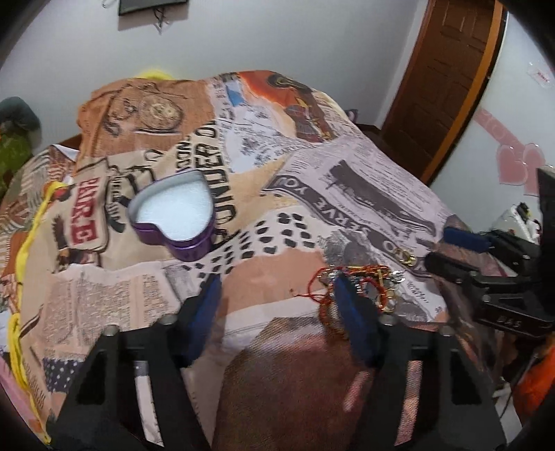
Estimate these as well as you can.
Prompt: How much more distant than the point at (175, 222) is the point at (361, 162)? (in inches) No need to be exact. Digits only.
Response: 5

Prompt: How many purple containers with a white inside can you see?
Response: I can see one purple container with a white inside.

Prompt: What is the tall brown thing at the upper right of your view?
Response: A door

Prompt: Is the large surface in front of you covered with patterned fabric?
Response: Yes, it is covered with patterned fabric.

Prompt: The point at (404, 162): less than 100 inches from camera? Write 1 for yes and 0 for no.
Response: 1

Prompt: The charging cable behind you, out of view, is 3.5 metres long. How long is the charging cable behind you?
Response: 3.5 metres

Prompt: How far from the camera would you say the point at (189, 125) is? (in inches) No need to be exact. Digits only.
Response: 18

